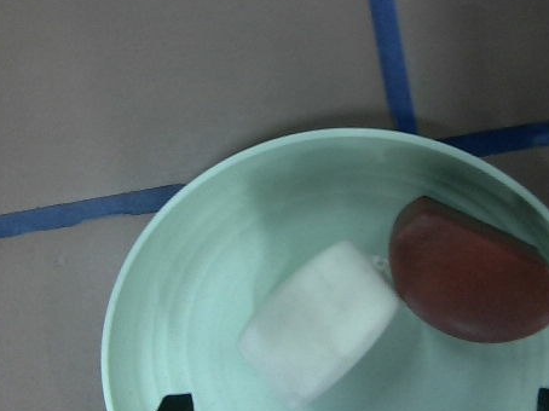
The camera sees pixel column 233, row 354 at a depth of 9.6 in.
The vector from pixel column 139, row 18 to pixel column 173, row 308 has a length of 4.7 in.
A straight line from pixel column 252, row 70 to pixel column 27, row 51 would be 3.6 in long.
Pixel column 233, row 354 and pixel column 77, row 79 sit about 5.2 in from each other.
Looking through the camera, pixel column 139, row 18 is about 9.0 in away.
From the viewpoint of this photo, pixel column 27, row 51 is 9.3 in away.
